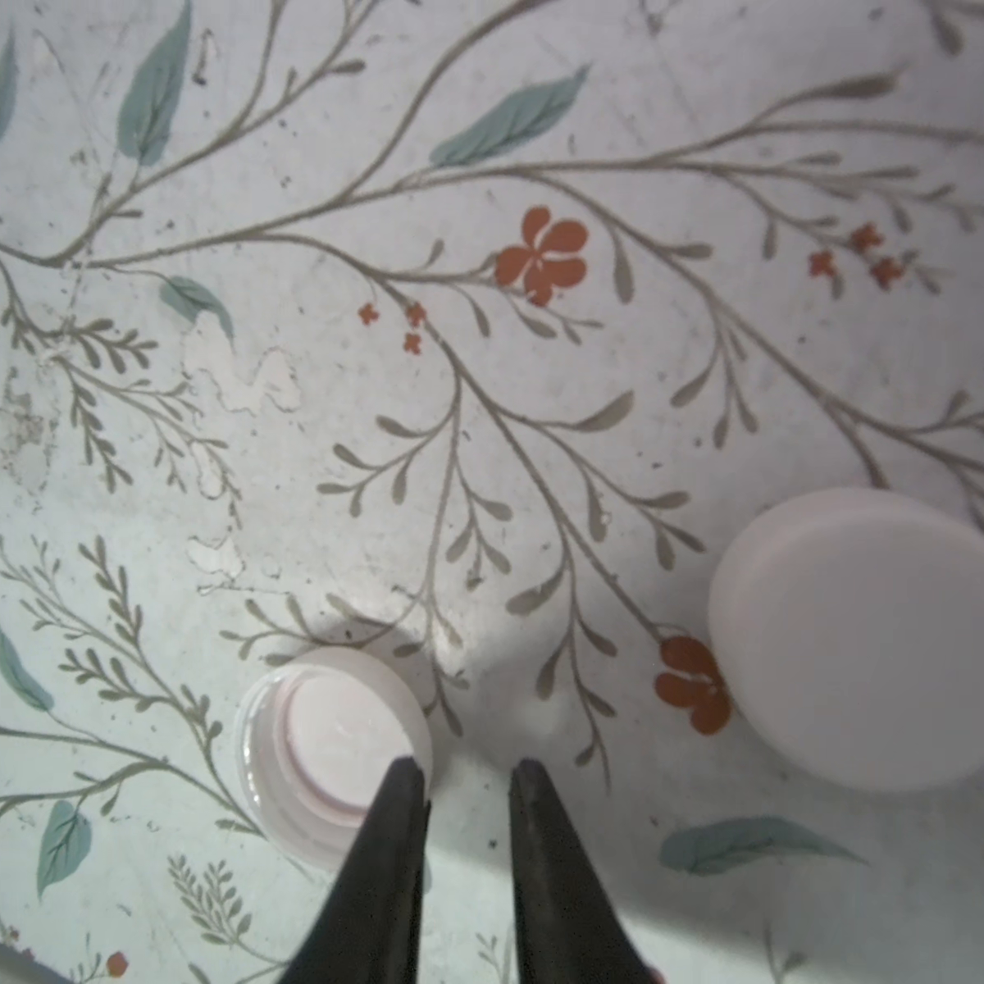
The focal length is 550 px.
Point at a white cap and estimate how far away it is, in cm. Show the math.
Pixel: (875, 617)
Edge pixels: (809, 771), (941, 513)
Span in pixels = √((941 − 809)² + (771 − 513)²) = 290 px
True span ≈ 3.8 cm
Distance = focal length × true span ÷ span in pixels = 550 × 3.8 ÷ 290 = 7.2 cm
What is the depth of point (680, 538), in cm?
9.3
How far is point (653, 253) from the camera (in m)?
0.09
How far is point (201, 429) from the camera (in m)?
0.12
